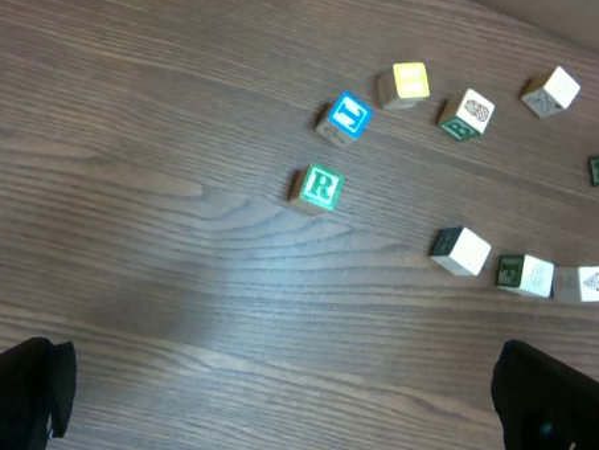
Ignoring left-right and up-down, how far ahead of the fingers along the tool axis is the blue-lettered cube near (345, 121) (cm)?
roughly 27.1 cm
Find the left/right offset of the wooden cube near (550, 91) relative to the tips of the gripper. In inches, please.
right: 10.4 in
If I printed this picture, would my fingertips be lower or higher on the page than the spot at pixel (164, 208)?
lower
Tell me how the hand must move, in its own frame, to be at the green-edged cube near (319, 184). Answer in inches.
right: 1.7 in, down: 2.2 in, forward: 9.4 in
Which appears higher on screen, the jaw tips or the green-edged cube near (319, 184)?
the green-edged cube near (319, 184)
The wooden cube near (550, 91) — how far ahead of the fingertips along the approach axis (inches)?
roughly 13.1 in
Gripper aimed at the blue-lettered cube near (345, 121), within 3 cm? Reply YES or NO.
NO
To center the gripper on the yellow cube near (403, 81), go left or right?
right
